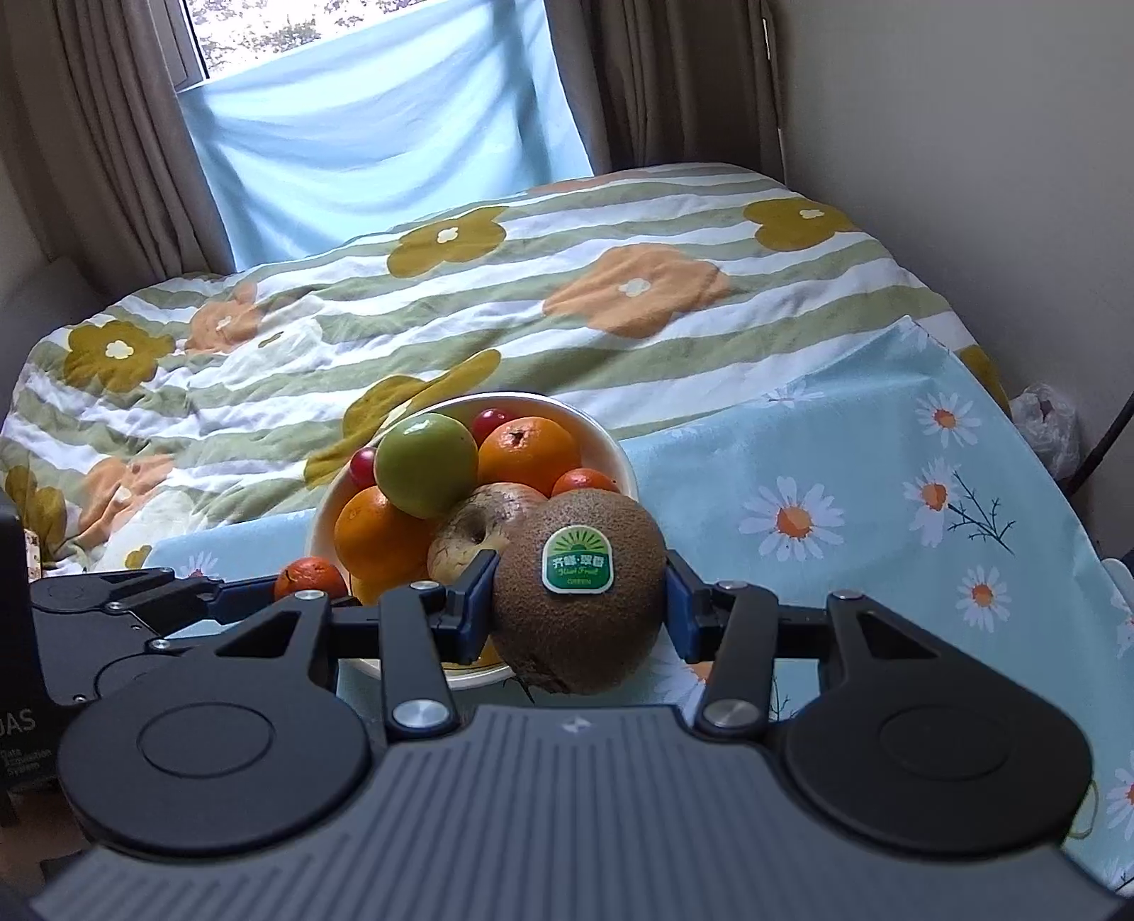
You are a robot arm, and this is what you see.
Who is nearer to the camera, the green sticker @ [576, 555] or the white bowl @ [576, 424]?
Between the white bowl @ [576, 424] and the green sticker @ [576, 555], the nearer to the camera turns out to be the green sticker.
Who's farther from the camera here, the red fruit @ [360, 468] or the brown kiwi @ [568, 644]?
When the red fruit @ [360, 468] and the brown kiwi @ [568, 644] are compared by camera distance, the farther is the red fruit.
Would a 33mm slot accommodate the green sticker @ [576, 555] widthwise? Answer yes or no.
Yes
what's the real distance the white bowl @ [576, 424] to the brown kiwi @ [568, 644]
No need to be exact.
Measured point to point, the white bowl @ [576, 424] and the brown kiwi @ [568, 644] are 22cm apart.
